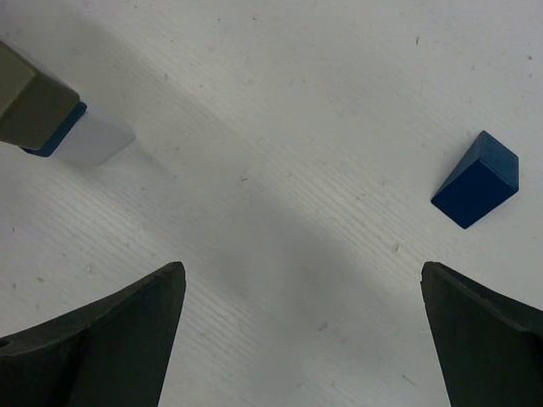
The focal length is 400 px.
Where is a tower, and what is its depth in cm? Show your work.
Pixel: (24, 104)
Endpoints: (16, 144), (58, 80)
Span in pixels = √((58 - 16)² + (144 - 80)²) = 77 px
Real span ≈ 2.9 cm
Depth = focal length · real span / span in pixels = 400 · 2.9 / 77 = 15.1 cm
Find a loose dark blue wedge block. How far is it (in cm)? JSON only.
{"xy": [474, 179], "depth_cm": 22.2}
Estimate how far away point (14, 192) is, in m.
0.231
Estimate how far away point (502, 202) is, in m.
0.246
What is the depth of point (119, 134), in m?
0.217
